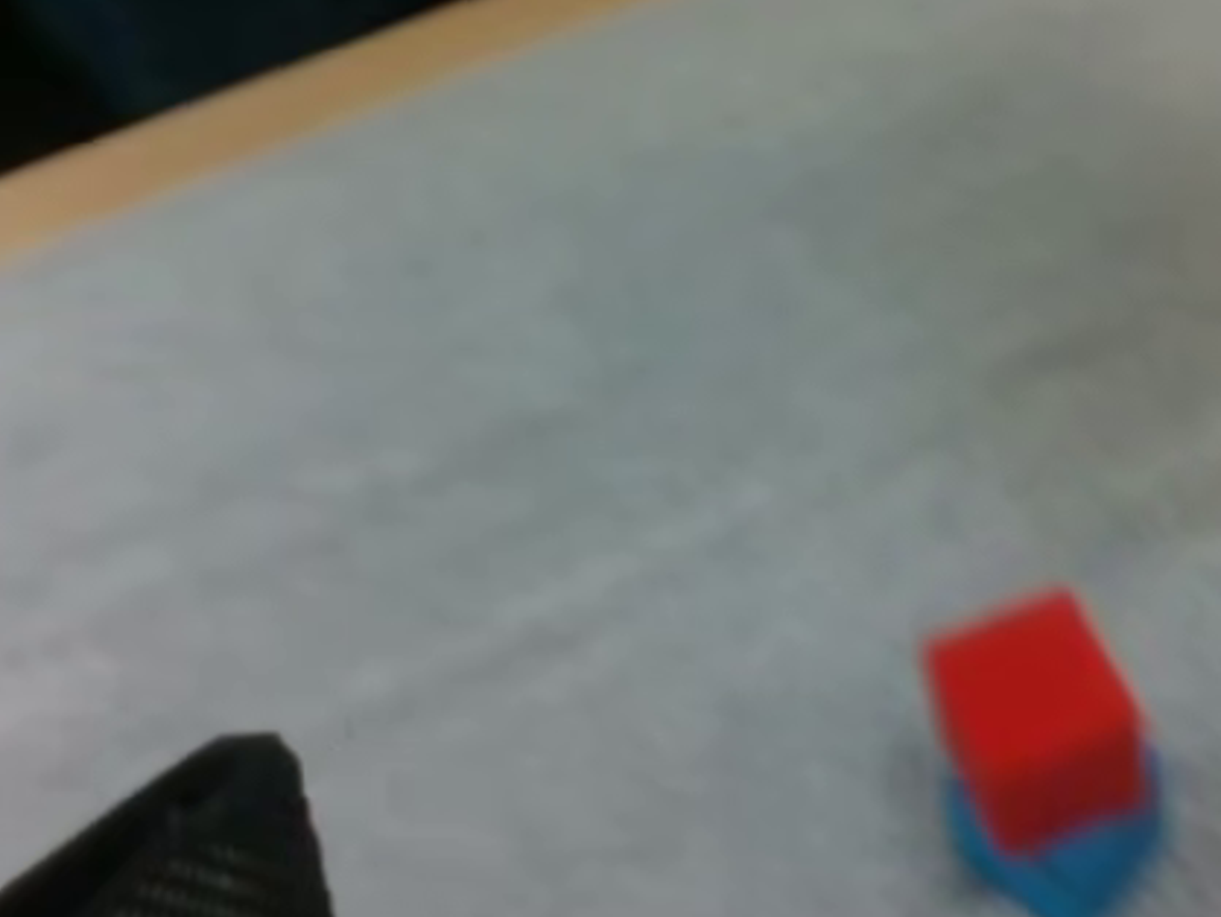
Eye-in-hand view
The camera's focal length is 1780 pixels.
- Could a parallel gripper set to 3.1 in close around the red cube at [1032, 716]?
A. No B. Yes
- B. Yes
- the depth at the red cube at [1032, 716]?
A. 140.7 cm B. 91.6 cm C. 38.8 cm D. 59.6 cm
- C. 38.8 cm
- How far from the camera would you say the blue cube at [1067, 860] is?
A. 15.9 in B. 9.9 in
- A. 15.9 in
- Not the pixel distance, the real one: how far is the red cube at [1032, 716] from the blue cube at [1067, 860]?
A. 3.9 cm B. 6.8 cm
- A. 3.9 cm
